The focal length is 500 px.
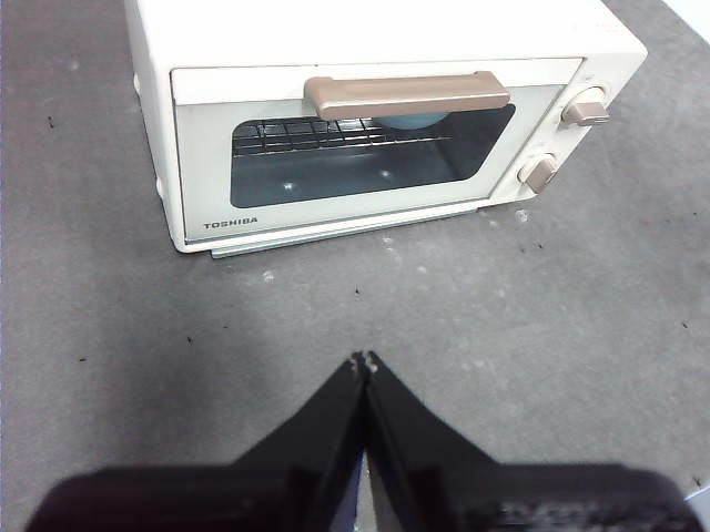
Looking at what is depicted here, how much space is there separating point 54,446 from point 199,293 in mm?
146

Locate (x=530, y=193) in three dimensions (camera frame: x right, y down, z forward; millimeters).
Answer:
(174, -76, 522)

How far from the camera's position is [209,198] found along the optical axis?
368mm

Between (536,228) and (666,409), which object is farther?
(536,228)

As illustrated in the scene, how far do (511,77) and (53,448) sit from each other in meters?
0.404

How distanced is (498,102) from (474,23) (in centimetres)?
5.9

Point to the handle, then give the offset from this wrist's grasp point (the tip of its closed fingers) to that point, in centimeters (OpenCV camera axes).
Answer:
(406, 96), offset (2.6, -13.3, 18.4)

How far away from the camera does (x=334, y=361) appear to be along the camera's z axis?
41.5 cm

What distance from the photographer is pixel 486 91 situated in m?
0.330

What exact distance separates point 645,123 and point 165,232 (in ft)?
2.193

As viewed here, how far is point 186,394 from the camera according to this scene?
37.4 cm

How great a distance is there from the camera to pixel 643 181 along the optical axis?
0.651m

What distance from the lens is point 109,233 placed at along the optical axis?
43.2cm

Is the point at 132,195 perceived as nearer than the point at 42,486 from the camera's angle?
No

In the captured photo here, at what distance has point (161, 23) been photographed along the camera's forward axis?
0.892 ft

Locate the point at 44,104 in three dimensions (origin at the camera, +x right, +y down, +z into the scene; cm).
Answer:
(-31.0, -15.8, 49.3)

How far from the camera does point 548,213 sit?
0.577m
